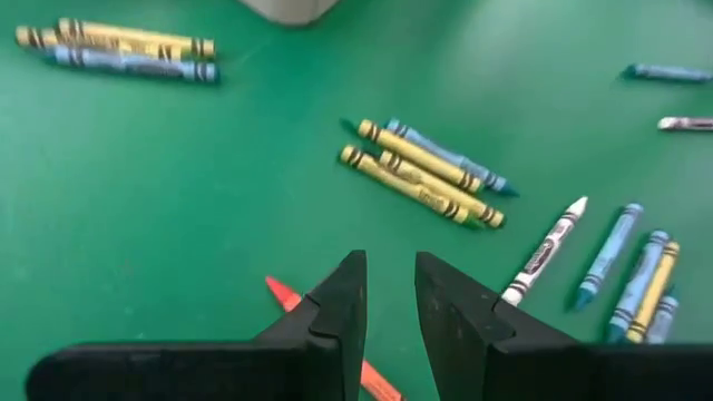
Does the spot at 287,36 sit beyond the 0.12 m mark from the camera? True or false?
true
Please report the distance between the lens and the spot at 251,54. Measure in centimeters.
21.6 cm
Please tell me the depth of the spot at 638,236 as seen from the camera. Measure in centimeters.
22.8 cm
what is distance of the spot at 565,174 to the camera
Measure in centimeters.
23.4 cm
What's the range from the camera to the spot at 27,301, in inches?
5.8 in
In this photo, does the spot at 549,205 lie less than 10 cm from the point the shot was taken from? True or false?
false
